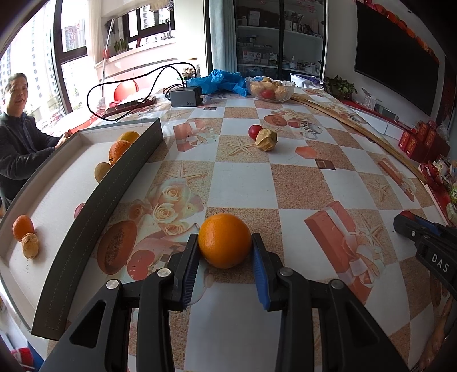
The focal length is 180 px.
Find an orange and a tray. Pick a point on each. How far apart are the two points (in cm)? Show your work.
Orange: at (224, 241), depth ≈ 9.7 cm
Tray: at (94, 197), depth ≈ 12.1 cm
Offset across the image ≈ 11.3 cm
Depth offset = 12.1 - 9.7 = 2.4 cm
Distance = √(offset across the image² + depth offset²) = √(11.3² + 2.4²) = 11.6 cm
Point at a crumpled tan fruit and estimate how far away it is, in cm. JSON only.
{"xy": [266, 139], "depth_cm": 19.1}
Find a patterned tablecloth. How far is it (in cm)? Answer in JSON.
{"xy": [243, 189], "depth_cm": 16.5}
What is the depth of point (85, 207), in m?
0.11
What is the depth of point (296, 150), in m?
0.21
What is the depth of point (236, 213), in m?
0.15
